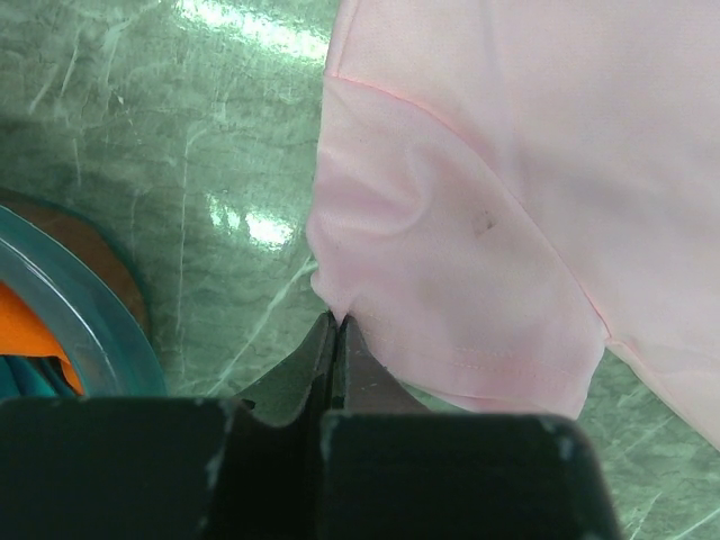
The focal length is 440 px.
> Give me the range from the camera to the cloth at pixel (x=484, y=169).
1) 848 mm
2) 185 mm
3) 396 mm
2
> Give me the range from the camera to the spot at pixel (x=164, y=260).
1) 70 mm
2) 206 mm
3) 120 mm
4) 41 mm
2
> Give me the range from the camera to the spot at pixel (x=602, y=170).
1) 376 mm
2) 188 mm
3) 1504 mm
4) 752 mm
2
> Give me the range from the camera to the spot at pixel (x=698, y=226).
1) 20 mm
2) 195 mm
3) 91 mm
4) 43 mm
2
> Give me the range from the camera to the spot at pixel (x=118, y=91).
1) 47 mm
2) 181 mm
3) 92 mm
2
